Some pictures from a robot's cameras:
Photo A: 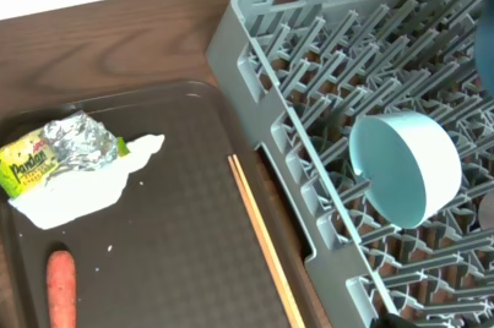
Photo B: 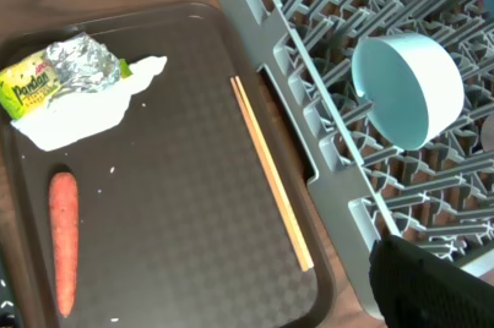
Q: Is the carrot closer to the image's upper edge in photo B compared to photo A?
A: yes
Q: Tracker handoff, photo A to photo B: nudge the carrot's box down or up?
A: up
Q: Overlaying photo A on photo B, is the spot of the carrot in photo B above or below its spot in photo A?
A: above
